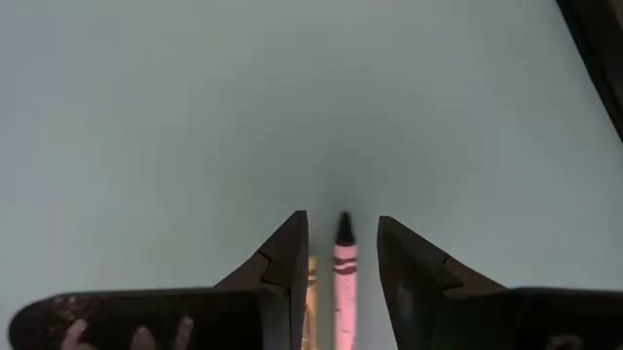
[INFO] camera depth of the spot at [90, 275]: 12.4 cm
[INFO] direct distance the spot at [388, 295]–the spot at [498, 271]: 7.0 cm
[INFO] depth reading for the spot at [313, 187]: 12.2 cm
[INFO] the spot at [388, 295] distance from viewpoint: 9.1 cm
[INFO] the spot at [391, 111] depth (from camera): 11.9 cm
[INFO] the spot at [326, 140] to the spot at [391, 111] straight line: 2.7 cm
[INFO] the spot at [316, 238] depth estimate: 12.6 cm
